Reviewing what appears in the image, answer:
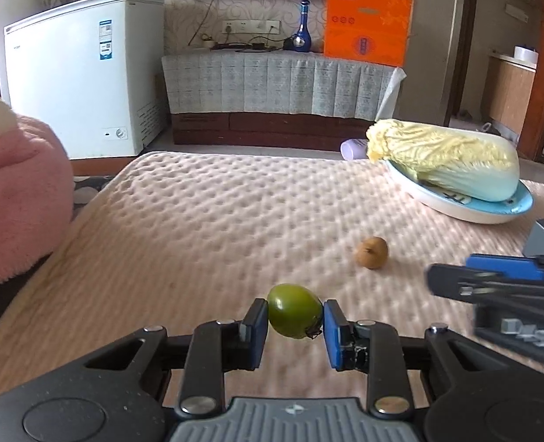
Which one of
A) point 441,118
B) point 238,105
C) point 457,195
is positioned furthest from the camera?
point 441,118

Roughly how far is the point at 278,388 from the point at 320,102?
1.581m

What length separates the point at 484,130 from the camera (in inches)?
97.62

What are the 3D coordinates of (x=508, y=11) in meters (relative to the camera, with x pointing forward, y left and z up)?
(2.251, -2.428, 2.271)

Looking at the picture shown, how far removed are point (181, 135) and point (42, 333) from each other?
1.661 meters

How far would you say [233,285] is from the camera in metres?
0.237

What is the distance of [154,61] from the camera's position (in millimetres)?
1593

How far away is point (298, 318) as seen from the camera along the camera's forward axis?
0.142m

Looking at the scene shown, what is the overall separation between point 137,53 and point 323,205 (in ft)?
4.919

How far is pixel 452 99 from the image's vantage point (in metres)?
1.860

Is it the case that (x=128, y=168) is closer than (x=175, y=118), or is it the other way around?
(x=128, y=168)

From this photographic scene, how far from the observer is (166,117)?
1886 mm

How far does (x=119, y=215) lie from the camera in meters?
0.309

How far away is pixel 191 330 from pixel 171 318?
0.018m

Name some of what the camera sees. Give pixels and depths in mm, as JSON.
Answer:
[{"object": "blue plate", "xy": [473, 214], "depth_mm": 290}, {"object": "small green fruit", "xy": [295, 316], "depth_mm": 142}, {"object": "Chinese cabbage", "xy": [447, 159], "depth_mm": 330}, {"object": "quilted bed cover", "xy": [209, 218], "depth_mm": 307}, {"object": "brown fruit", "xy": [372, 253], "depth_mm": 247}]

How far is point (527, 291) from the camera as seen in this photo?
102 millimetres

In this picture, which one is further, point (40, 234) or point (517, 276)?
point (40, 234)

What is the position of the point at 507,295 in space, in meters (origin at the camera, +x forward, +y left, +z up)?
(0.108, -0.097, -0.031)
